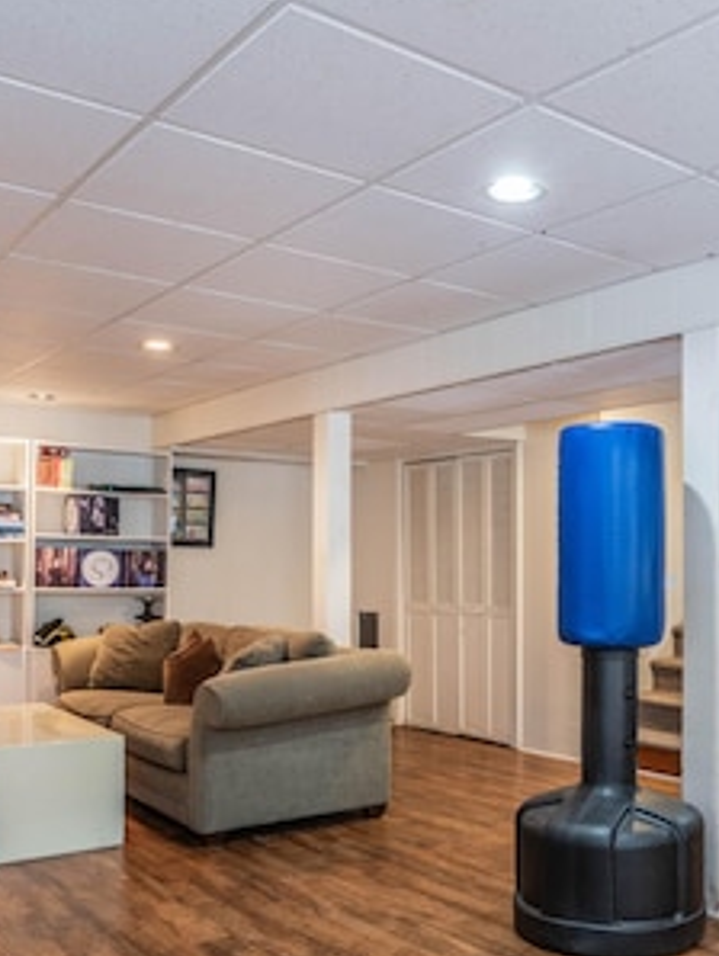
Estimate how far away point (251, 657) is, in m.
4.779
